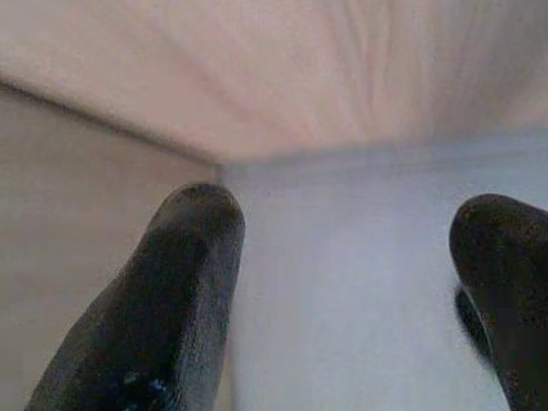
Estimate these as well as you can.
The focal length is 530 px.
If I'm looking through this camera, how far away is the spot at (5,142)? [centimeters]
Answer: 34.8 cm
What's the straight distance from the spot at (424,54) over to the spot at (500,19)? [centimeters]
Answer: 5.8 cm
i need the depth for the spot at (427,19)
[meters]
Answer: 0.258 m
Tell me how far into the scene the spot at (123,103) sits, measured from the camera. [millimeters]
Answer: 380 mm
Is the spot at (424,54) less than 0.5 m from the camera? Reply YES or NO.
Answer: YES
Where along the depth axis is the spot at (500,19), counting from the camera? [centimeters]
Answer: 26.6 cm
